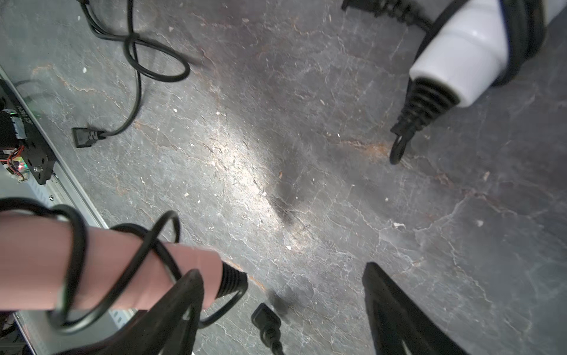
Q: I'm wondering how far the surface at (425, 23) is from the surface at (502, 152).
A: Straight line: 8.9 centimeters.
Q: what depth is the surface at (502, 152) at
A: It's roughly 12.2 centimeters from the lens.
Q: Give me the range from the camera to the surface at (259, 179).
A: Maybe 19.0 centimeters.
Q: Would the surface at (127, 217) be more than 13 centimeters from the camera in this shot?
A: Yes.
